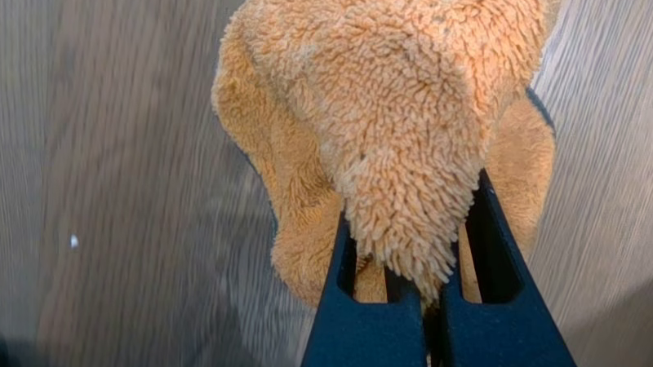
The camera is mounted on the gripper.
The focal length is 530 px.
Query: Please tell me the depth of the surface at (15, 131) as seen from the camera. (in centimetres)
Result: Its depth is about 47.0 centimetres.
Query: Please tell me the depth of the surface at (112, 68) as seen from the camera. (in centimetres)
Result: Its depth is about 45.1 centimetres.
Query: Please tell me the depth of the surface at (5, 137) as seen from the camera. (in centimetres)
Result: Its depth is about 47.2 centimetres.
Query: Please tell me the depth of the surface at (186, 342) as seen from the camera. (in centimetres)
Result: Its depth is about 52.8 centimetres.
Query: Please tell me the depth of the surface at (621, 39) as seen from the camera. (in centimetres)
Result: Its depth is about 43.3 centimetres.
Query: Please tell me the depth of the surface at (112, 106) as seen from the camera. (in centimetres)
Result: Its depth is about 46.1 centimetres.
